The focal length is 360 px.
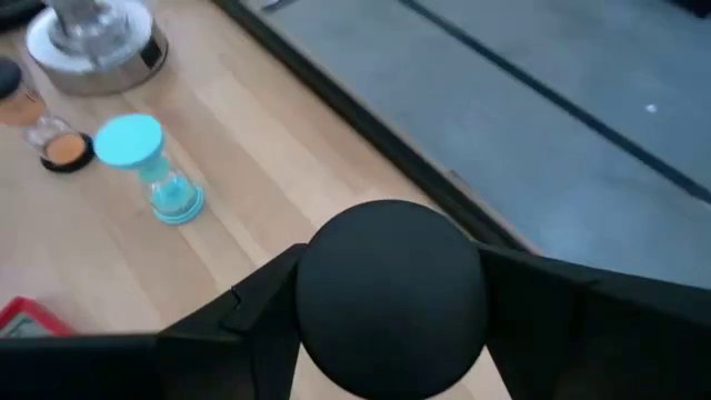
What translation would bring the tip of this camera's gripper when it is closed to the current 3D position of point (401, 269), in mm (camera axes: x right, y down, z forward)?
(0, -2, -25)

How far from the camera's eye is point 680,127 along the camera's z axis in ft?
5.05

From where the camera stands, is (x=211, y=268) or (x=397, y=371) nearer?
(x=397, y=371)

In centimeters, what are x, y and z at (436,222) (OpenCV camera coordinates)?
(2.0, 0.6, 8.9)

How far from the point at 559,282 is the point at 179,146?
0.37 metres

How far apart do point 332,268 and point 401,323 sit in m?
0.02

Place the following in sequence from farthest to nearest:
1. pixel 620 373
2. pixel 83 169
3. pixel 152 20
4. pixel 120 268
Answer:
pixel 152 20 > pixel 83 169 > pixel 120 268 > pixel 620 373

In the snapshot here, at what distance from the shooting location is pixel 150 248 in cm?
31.1

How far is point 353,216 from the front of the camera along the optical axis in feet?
0.29

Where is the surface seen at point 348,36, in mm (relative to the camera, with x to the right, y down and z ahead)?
(-29, -775, 1721)

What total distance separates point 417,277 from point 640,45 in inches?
92.45

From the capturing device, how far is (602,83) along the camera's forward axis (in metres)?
1.65

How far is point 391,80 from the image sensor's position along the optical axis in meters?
1.59

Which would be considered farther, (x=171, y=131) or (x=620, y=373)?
(x=171, y=131)

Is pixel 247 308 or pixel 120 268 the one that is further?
pixel 120 268

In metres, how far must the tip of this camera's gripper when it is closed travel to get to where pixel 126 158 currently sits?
0.21

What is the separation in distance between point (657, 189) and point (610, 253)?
1.258ft

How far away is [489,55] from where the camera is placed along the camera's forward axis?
67.14 inches

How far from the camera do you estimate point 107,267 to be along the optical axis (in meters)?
0.30

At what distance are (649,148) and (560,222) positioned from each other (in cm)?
58.4

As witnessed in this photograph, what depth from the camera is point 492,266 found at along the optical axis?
0.278 feet

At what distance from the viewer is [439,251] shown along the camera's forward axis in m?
0.09

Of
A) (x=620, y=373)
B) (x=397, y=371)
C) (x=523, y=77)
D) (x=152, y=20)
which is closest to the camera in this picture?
(x=620, y=373)

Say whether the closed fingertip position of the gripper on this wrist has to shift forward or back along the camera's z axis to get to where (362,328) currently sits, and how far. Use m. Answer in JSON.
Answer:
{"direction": "back", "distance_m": 0.029}

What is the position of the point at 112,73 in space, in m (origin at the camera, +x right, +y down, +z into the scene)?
(-0.255, -0.132, 0.379)

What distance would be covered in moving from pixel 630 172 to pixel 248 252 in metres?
1.63

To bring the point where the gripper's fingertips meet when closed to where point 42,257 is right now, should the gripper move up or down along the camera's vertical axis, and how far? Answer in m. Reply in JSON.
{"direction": "down", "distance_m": 0.031}
